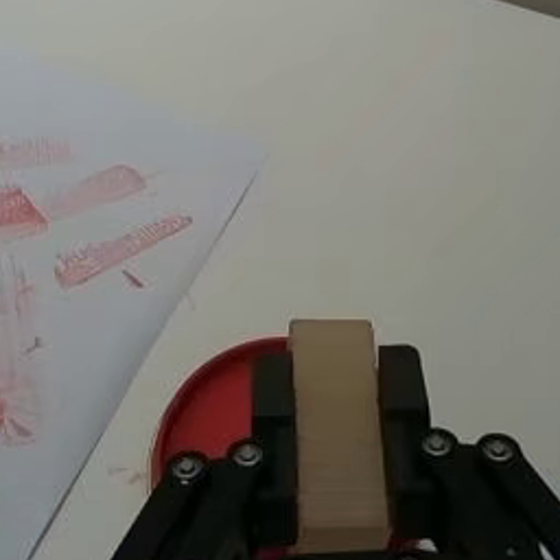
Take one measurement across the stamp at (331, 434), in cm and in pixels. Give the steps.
Physical size ≈ 1.5 cm
Edge pixels: (297, 436), (382, 433)
Size in the image = √((382 − 297)² + (436 − 433)²) = 85 px
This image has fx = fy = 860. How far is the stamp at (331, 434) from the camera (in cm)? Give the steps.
Distance from the camera = focal length × physical size ÷ size in the image = 860 × 1.5 ÷ 85 = 15.2 cm
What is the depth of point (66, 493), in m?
0.211
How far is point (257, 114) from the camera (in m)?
0.288
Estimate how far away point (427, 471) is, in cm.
14.3
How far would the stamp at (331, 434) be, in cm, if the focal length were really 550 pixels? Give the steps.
Distance from the camera = focal length × physical size ÷ size in the image = 550 × 1.5 ÷ 85 = 9.7 cm
